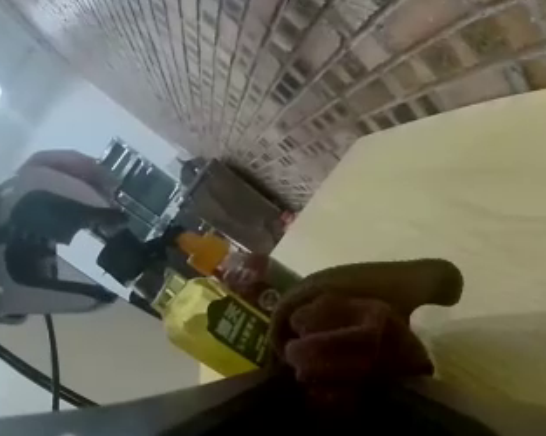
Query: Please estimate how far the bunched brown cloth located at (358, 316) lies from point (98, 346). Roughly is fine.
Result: 1.8 meters.
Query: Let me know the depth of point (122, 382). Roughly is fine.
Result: 1.3 meters.
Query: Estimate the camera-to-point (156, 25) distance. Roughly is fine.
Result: 0.7 meters.
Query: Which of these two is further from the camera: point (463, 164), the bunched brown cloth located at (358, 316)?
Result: Point (463, 164).
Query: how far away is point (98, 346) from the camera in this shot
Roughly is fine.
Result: 1.4 meters.
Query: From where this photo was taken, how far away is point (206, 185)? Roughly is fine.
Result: 1.9 meters.
